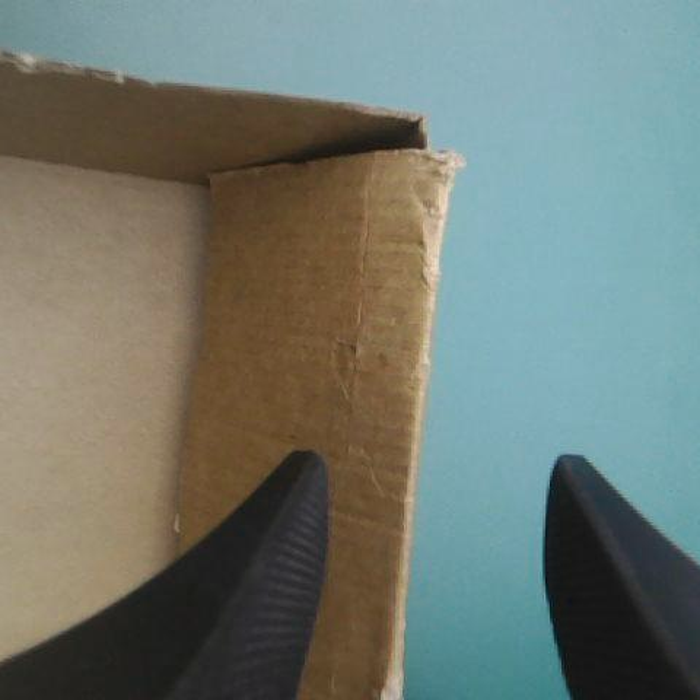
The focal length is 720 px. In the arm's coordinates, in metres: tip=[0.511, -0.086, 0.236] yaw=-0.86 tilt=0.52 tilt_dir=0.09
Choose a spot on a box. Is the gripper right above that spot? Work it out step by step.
Box: at (203, 266)
Going straight down, the gripper lands at: (353, 453)
Gap right in the picture ≈ -0.037 m
Gap up in the picture ≈ 0.055 m
Picture right, in the arm's axes = (cos(yaw), sin(yaw)) = (cos(-0.86), sin(-0.86)) = (0.652, -0.758)
Picture up, in the arm's axes = (-sin(yaw), cos(yaw)) = (0.758, 0.652)
Move = gap right * picture right + gap up * picture up = -0.037 * (0.652, -0.758) + 0.055 * (0.758, 0.652) = (0.018, 0.064) m
New position = tip + move = (0.511, -0.086) + (0.018, 0.064) = (0.529, -0.022) m
Length of the move = sqrt(0.018^2 + 0.064^2) = 0.066 m
Lined up (within 0.02 m)? 0.066 >= 0.02, so no
